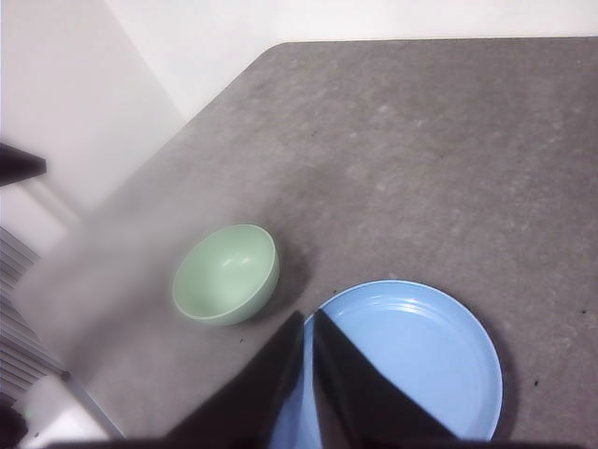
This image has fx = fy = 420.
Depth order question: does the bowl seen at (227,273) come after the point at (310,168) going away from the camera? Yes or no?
no
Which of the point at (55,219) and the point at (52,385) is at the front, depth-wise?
It looks like the point at (52,385) is nearer.
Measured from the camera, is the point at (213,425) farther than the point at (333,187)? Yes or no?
no
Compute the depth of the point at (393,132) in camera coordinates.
Around 63.7 cm.
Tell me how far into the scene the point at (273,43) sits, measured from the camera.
Its depth is about 101.8 cm.
